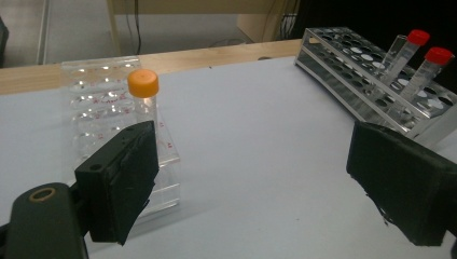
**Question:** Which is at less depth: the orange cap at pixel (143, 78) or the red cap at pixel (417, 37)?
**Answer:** orange cap

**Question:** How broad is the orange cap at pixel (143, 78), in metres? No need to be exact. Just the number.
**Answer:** 0.02

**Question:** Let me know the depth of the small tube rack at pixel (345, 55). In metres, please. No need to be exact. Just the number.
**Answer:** 0.36

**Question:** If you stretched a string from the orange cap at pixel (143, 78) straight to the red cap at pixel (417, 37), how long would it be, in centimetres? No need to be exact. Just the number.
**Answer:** 33

